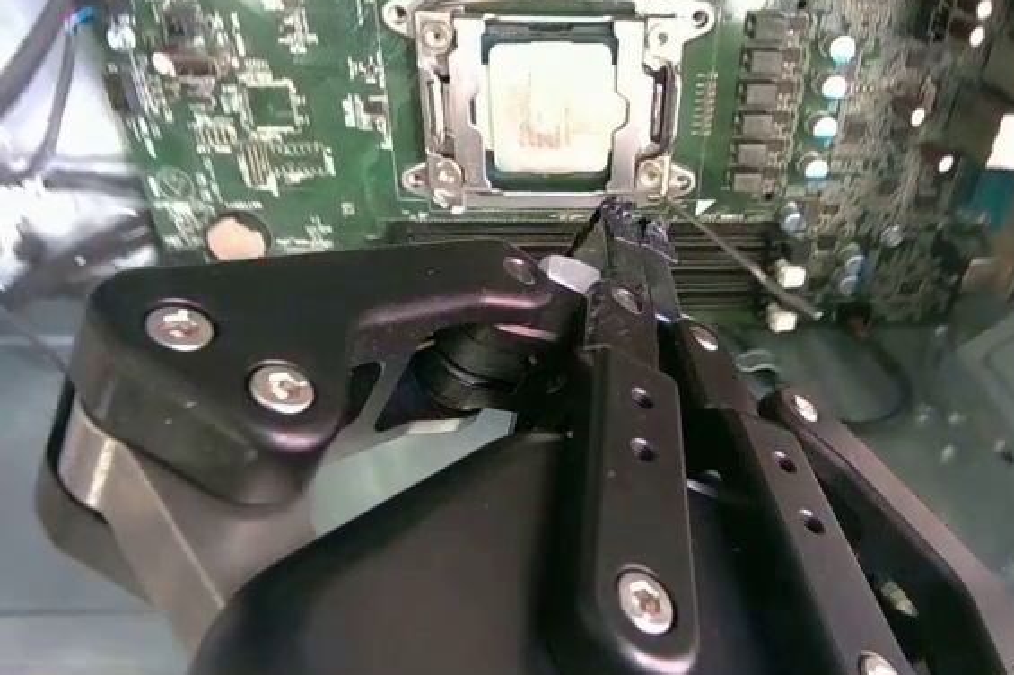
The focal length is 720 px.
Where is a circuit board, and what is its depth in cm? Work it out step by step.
Location: (795, 20)
Edges: (108, 92), (962, 92)
Span in the image = 962 - 108 = 854 px
Actual span: about 27.9 cm
Distance from the camera = focal length * actual span / span in the image = 720 * 27.9 / 854 = 23.5 cm
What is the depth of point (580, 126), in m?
0.23
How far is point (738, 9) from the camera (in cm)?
22.1
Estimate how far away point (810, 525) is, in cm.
8.5
